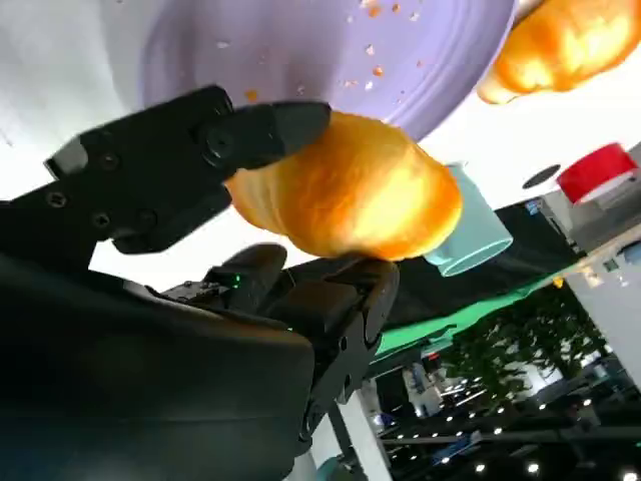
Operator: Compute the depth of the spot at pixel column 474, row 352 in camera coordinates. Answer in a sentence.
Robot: The camera sees the spot at pixel column 474, row 352 at a depth of 357.3cm.
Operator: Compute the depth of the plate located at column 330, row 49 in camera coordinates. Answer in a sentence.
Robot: The camera sees the plate located at column 330, row 49 at a depth of 20.4cm.
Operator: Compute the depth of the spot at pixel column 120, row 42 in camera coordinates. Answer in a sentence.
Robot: The camera sees the spot at pixel column 120, row 42 at a depth of 15.9cm.
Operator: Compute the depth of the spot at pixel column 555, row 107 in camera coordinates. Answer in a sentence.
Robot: The camera sees the spot at pixel column 555, row 107 at a depth of 38.4cm.
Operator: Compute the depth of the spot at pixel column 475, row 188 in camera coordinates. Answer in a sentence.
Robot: The camera sees the spot at pixel column 475, row 188 at a depth of 39.9cm.
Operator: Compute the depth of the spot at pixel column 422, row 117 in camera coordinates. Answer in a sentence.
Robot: The camera sees the spot at pixel column 422, row 117 at a depth of 27.1cm.
